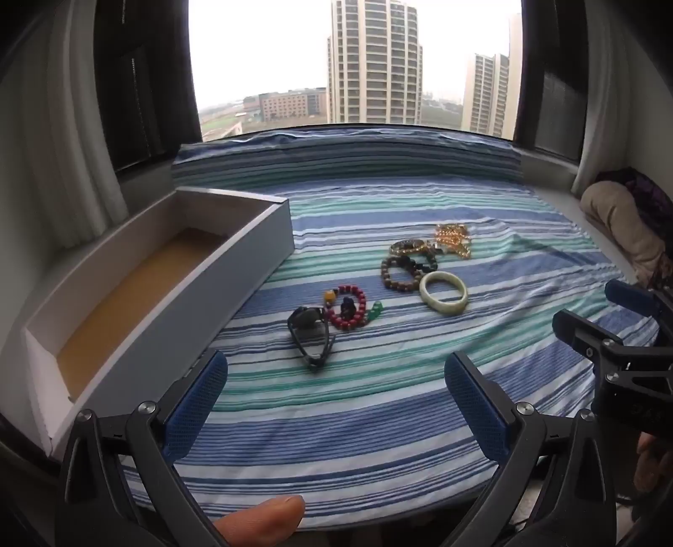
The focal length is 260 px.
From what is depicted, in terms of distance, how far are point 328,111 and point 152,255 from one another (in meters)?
0.701

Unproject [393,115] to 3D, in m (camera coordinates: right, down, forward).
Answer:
(0.207, -0.575, 0.767)

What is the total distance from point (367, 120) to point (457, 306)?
0.733 metres

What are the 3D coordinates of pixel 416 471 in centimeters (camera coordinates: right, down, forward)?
(8.1, 19.0, 19.4)

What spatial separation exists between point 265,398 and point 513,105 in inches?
50.97

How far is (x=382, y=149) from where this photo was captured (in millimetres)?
684

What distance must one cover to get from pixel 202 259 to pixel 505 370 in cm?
52.6

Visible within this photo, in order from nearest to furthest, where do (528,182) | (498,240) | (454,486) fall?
(454,486), (498,240), (528,182)

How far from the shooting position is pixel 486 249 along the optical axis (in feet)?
1.475

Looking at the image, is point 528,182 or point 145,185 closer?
point 145,185

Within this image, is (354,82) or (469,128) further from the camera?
(469,128)

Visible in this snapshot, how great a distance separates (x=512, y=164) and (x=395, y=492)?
40.43 inches

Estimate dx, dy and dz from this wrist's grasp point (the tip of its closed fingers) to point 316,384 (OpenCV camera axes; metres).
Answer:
(-0.019, 0.085, 0.145)

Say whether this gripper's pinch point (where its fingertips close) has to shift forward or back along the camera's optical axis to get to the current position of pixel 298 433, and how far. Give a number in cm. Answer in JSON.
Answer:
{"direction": "forward", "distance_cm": 10.2}

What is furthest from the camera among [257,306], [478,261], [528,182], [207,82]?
[528,182]

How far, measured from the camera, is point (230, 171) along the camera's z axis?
65.5 cm

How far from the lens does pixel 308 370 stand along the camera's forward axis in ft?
0.949

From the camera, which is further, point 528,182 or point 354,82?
point 528,182

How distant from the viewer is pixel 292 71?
64.7 cm

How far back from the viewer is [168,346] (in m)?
0.245

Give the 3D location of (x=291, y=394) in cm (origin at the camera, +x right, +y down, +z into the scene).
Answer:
(-4.7, 12.9, 26.6)

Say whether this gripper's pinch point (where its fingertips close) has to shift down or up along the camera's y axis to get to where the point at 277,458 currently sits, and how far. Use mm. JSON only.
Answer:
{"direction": "down", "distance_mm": 144}

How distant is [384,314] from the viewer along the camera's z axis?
1.144 feet

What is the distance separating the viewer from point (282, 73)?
2.125 ft

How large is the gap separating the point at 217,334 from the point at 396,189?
55.6cm

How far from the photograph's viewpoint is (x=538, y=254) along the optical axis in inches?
17.21

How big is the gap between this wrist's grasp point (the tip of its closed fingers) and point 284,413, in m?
0.169
